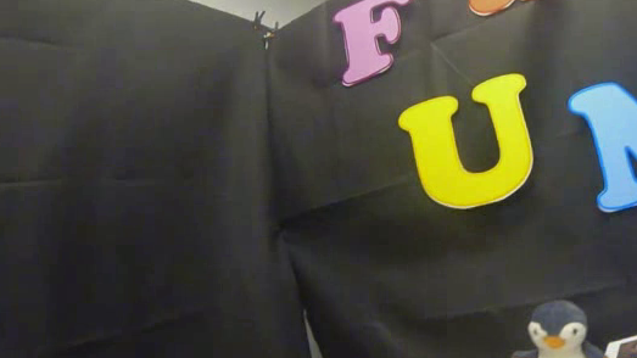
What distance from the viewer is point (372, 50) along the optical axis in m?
1.104

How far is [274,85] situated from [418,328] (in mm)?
961

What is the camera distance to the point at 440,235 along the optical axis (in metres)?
0.925

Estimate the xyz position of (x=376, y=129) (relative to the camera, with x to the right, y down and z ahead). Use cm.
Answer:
(15.2, -15.1, 106.6)

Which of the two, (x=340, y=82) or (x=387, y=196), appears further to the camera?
(x=340, y=82)

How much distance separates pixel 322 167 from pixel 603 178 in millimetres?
763

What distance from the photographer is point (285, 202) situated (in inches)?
49.03

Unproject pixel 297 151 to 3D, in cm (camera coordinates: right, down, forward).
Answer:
(-6.7, -9.4, 122.8)

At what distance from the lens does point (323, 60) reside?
1.229 m

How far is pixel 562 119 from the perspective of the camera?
74.3cm

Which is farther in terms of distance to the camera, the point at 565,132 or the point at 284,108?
the point at 284,108

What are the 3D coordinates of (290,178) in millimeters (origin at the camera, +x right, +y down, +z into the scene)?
(-88, -3, 1239)

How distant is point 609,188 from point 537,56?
0.395 meters

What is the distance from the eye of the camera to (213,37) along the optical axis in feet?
3.929

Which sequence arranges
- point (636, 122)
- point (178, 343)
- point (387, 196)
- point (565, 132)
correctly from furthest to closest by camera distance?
point (387, 196) → point (178, 343) → point (565, 132) → point (636, 122)

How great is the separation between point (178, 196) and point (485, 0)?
3.166 ft

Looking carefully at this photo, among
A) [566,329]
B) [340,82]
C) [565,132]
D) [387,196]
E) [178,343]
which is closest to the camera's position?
[566,329]

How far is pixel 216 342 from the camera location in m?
0.940

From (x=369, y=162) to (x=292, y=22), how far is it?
2.259ft

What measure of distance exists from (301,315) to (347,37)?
0.964 meters

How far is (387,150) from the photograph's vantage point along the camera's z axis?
1.037 meters

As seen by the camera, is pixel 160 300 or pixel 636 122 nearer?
pixel 636 122

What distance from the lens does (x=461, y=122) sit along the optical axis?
2.980 feet
